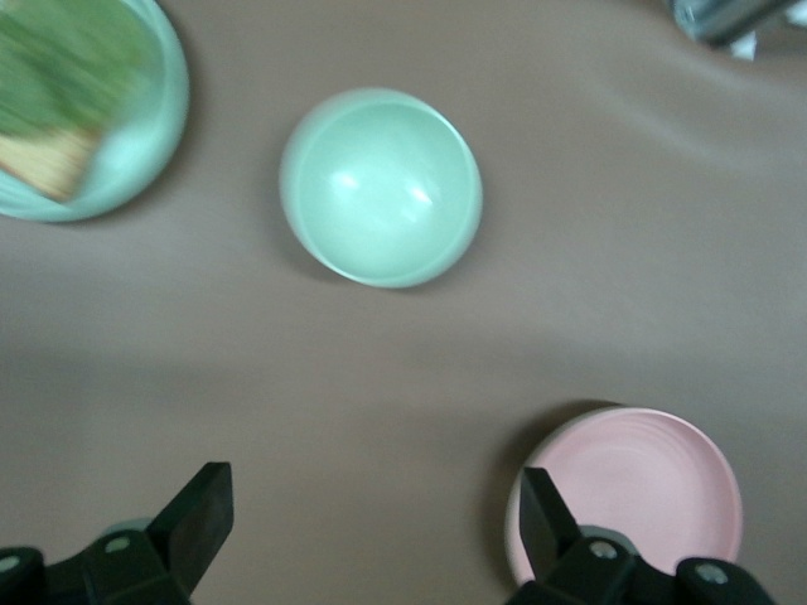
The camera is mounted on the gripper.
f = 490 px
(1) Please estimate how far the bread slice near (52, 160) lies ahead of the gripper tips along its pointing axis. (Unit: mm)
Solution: 193
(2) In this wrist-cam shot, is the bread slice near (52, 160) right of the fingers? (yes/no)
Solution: No.
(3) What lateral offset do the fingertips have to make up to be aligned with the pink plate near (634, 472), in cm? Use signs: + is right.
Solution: 20.2
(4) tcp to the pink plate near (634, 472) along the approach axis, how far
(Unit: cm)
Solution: 23.9
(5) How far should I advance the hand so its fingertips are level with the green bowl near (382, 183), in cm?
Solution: 23.1
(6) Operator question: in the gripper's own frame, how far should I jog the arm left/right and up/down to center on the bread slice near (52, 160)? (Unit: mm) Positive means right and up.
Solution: (-242, 150)
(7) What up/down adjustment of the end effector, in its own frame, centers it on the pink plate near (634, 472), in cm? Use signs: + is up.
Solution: -9.8
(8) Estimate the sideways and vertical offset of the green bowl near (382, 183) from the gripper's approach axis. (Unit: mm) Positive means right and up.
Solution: (-9, 140)
